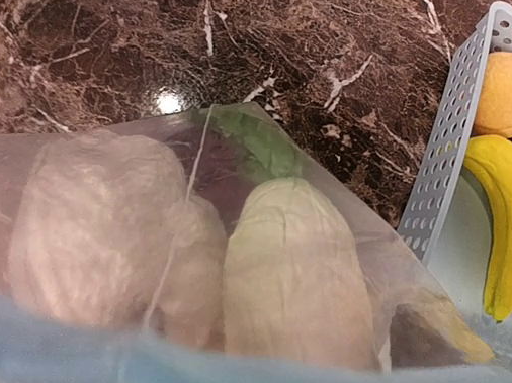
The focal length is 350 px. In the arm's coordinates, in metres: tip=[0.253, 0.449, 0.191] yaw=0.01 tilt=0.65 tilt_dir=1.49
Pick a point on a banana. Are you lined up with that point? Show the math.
Banana: pixel (507, 177)
Going straight down, the gripper lands at: (264, 259)
Error right in the image ≈ 0.183 m
Error up in the image ≈ 0.055 m
Image right, in the arm's axes = (cos(yaw), sin(yaw)) = (cos(0.01), sin(0.01)) = (1.000, 0.010)
Image up, in the arm's axes = (-sin(yaw), cos(yaw)) = (-0.010, 1.000)
Move = error right * image right + error up * image up = 0.183 * (1.000, 0.010) + 0.055 * (-0.010, 1.000) = (0.182, 0.057) m
Target = tip + move = (0.253, 0.449) + (0.182, 0.057) = (0.435, 0.506) m
Length of the move = sqrt(0.182^2 + 0.057^2) = 0.191 m
Lined up (within 0.02 m)? 0.191 >= 0.02, so no
